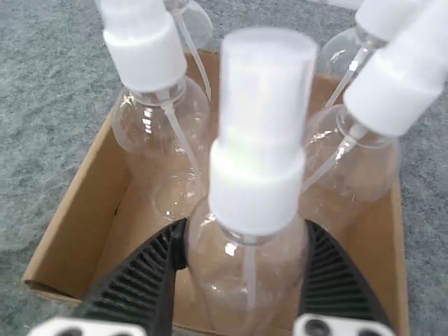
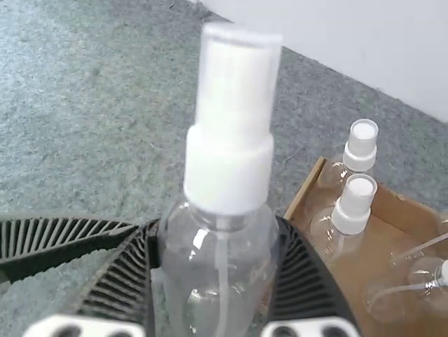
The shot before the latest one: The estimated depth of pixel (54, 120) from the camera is 0.29 m.
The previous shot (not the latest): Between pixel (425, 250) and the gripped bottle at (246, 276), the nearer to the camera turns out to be the gripped bottle at (246, 276).
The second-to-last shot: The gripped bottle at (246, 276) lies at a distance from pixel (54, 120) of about 0.26 m.
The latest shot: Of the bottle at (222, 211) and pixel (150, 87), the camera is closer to the bottle at (222, 211).
